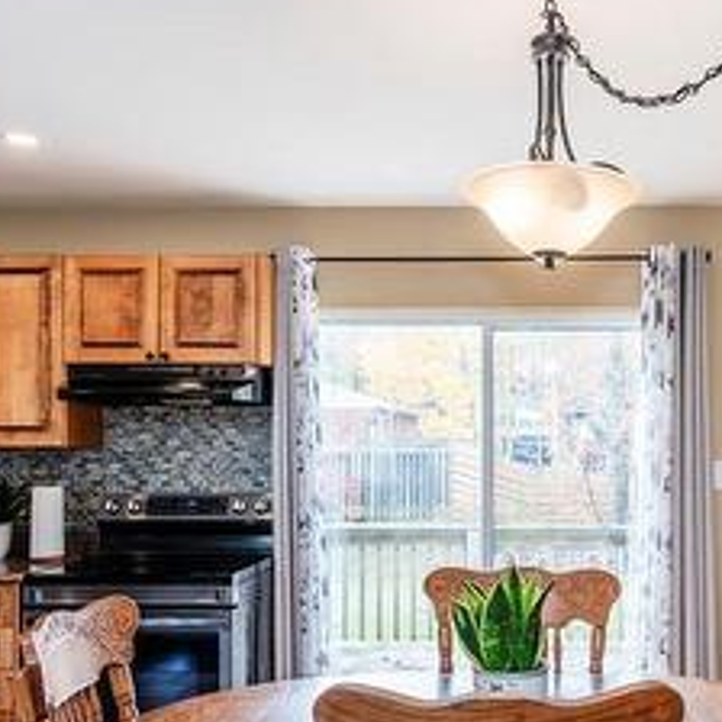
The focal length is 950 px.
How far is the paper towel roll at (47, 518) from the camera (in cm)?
394.1
